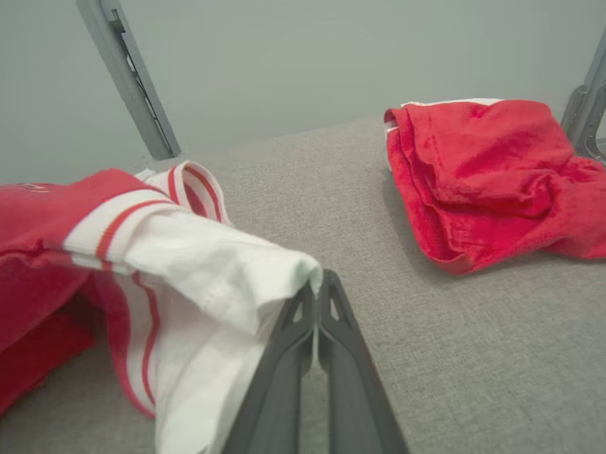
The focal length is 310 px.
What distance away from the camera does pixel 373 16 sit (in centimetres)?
60.3

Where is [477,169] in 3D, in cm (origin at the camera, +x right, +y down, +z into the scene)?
(11.3, -3.7, 20.2)

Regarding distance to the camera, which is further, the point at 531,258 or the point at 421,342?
the point at 531,258

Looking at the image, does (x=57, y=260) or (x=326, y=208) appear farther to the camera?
(x=326, y=208)

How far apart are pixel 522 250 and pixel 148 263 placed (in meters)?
0.19

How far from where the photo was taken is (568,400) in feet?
0.40

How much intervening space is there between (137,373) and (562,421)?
0.581ft

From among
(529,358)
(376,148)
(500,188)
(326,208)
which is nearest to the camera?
(529,358)

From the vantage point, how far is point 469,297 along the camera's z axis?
0.548 feet

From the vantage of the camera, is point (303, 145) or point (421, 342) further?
point (303, 145)

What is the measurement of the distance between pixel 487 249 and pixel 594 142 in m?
0.94

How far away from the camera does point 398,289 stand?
0.579 feet

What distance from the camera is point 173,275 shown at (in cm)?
8.0

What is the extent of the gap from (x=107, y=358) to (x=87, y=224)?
0.12 meters

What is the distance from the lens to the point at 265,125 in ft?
2.28

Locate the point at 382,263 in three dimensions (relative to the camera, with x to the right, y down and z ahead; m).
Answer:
(0.049, 0.023, 0.193)

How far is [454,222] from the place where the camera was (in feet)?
0.58

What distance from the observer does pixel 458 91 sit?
2.326 feet

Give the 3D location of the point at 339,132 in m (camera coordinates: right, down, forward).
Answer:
(0.042, -0.110, 0.374)

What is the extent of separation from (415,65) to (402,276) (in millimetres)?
630

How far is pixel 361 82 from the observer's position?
671mm

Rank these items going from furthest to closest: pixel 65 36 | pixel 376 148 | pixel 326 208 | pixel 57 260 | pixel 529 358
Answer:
pixel 65 36, pixel 376 148, pixel 326 208, pixel 529 358, pixel 57 260

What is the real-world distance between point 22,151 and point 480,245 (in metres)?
0.84
